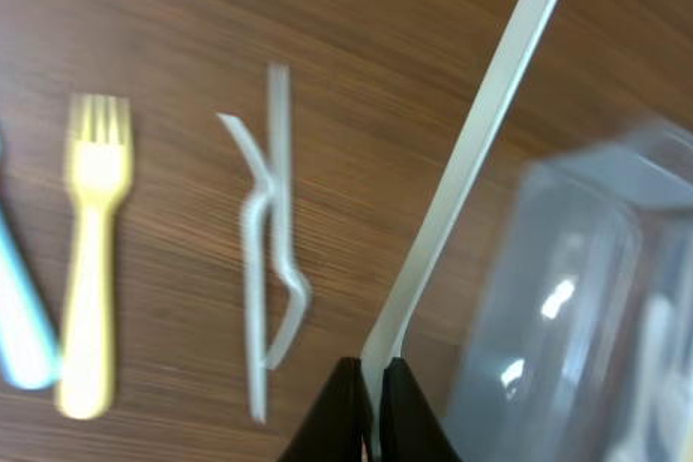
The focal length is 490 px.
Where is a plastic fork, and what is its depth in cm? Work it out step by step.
Location: (99, 129)
Edges: (88, 418), (101, 96)
Size in the image = √((101 - 88)² + (418 - 96)²) = 322 px
Physical size ≈ 16.3 cm
Depth = focal length · physical size / size in the image = 490 · 16.3 / 322 = 24.8 cm
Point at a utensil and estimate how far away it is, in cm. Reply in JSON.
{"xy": [623, 455], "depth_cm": 36.2}
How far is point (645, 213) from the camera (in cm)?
37.2
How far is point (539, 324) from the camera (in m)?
0.339
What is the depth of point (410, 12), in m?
0.310
